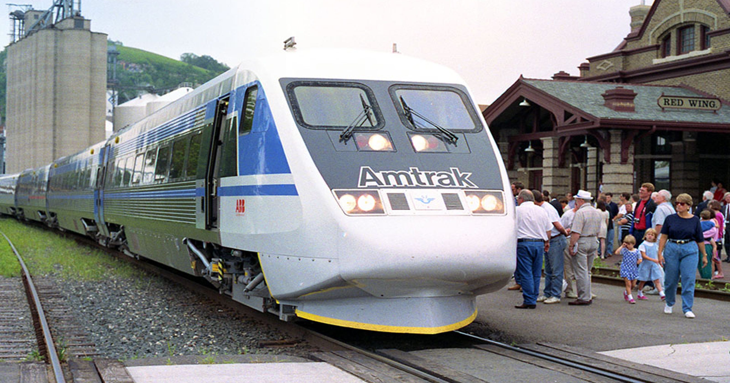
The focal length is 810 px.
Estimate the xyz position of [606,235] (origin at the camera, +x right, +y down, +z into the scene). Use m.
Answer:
(5.30, 0.97, 17.73)

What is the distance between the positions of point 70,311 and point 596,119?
52.5 ft

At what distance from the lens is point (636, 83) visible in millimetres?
29266

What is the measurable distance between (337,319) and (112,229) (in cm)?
1102

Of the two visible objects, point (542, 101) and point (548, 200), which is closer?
point (548, 200)

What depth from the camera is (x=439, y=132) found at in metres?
8.08

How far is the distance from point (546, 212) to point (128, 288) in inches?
265

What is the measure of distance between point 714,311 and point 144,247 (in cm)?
882

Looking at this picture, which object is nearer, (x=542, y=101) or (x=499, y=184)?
(x=499, y=184)

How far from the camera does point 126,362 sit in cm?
698

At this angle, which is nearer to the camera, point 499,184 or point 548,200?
point 499,184

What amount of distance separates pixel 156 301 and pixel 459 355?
18.8 ft

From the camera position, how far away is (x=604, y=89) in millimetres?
26531

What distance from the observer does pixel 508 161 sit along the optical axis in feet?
95.1

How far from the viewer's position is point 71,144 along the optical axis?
70.1 m

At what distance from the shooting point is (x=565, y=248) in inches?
451

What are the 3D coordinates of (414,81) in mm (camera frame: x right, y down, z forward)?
(519, -1158, 8484)

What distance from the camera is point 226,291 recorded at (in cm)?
952

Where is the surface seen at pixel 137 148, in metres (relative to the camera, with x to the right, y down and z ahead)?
(-3.97, -0.74, 14.07)

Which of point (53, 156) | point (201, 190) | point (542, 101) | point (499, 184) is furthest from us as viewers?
point (53, 156)

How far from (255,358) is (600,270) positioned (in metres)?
9.98

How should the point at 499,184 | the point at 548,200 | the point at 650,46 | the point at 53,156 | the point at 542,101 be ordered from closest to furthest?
the point at 499,184, the point at 548,200, the point at 542,101, the point at 650,46, the point at 53,156

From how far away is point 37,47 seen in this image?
71.1 metres
